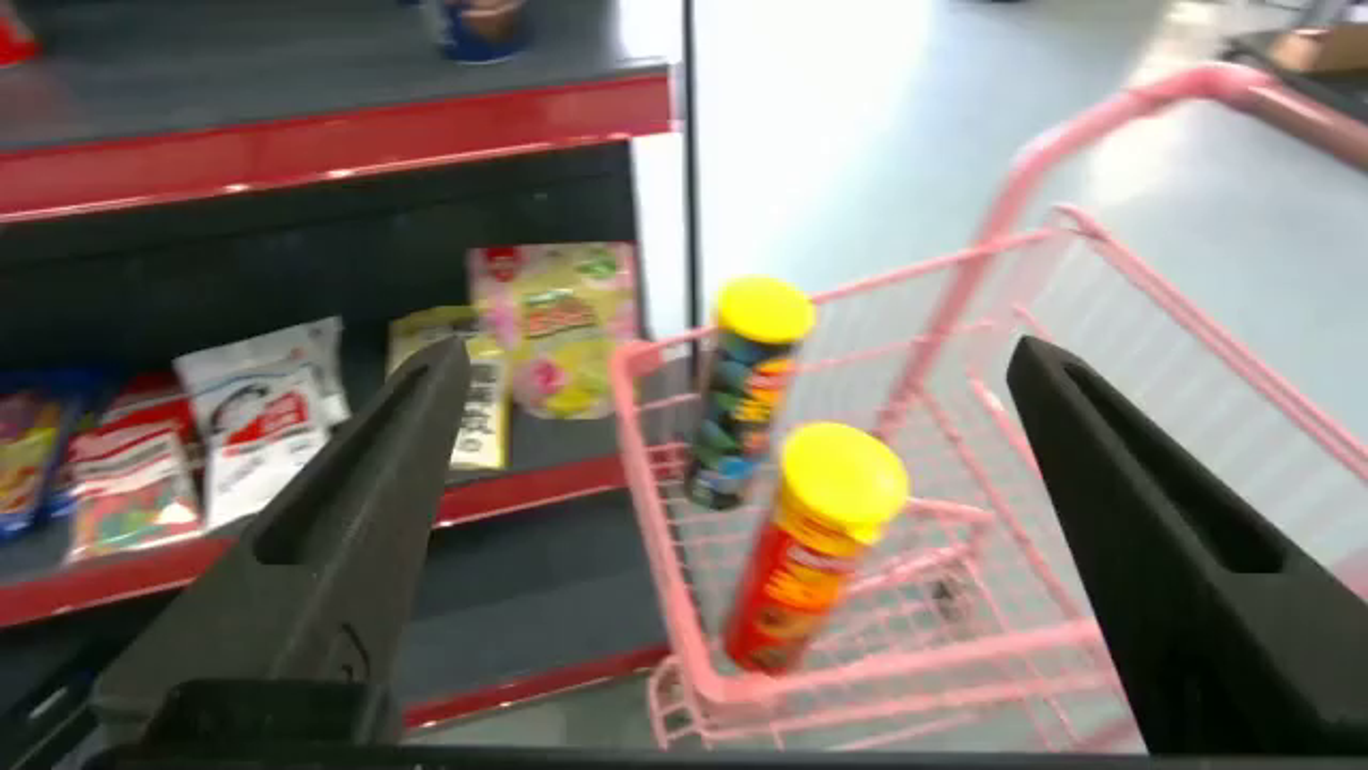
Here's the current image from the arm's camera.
If you swept your eyes up from the bottom edge of the picture, which of the yellow lid or the pink cart would you come to first?
the pink cart
Does `assert z(the yellow lid) >= z(the pink cart)` pass, with z the distance along the camera's optical axis?
no
